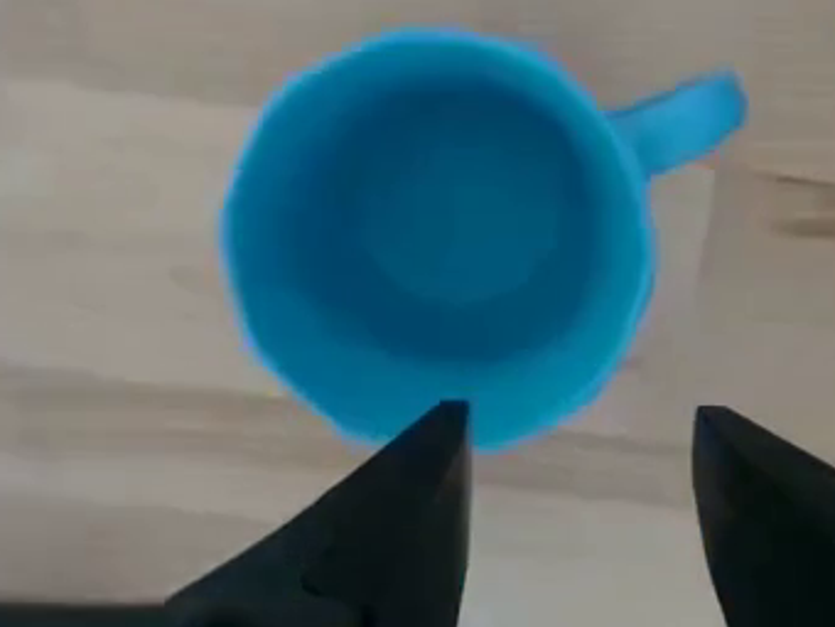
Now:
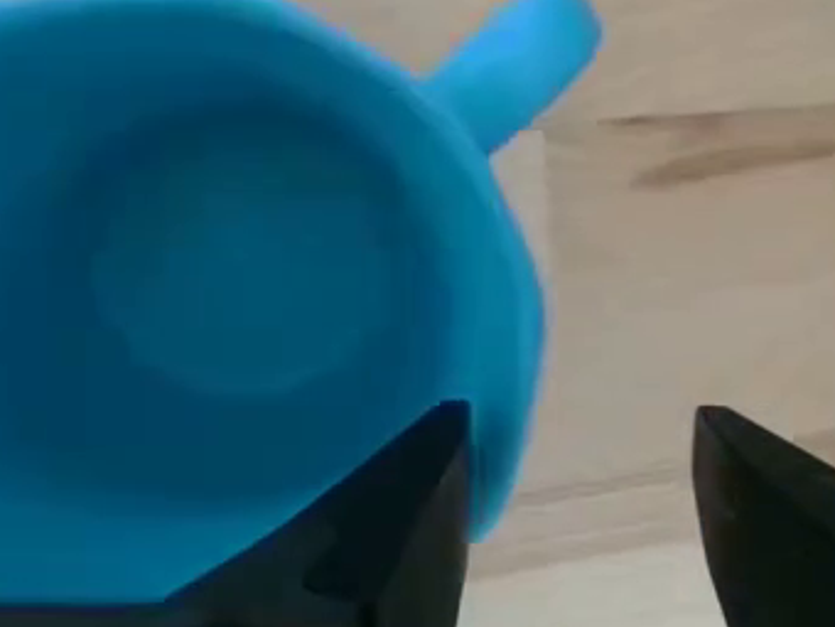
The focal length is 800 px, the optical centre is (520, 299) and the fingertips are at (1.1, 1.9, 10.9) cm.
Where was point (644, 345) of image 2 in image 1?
[746, 356]
